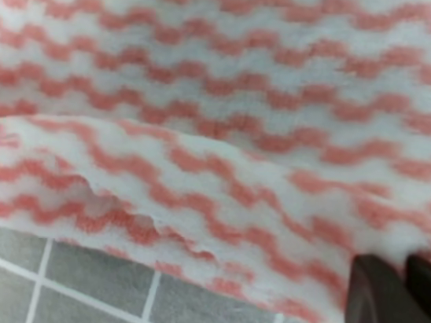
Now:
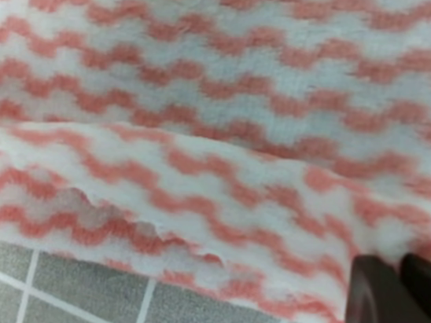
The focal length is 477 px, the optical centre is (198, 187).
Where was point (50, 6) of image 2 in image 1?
[65, 14]
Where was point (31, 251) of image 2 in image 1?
[44, 242]
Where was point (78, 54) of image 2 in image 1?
[90, 57]
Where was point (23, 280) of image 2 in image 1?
[36, 272]
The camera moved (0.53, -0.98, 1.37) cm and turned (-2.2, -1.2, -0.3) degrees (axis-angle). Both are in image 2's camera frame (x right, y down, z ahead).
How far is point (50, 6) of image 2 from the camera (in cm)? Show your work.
Match in image 1: (65, 14)
Lens distortion: small
Without the rotation = (65, 14) rotated by (2.2, 1.2, 0.3) degrees = (75, -7)
Parallax in x = 75 − 50 = 25 px
Pixels from centre = 75 − 198 = -123 px
Depth = (focal length × move right − pixels from centre × move ahead) ÷ parallax = (477 × 0.53 − (-123) × 1.37) ÷ 25 = (252.81 − (-168.51)) ÷ 25 = 421.32 ÷ 25 = 16.9 cm
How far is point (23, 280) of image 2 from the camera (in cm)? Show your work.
Match in image 1: (36, 272)
Lens distortion: small
Without the rotation = (36, 272) rotated by (2.2, 1.2, 0.3) degrees = (48, 252)
Parallax in y = 252 − 280 = -28 px
Pixels from centre = 252 − 187 = 65 px
Depth = (focal length × move down − pixels from centre × move ahead) ÷ parallax = (477 × (-0.98) − 65 × 1.37) ÷ (-28) = (-467.46 − 89.05) ÷ (-28) = -556.51 ÷ (-28) = 19.9 cm
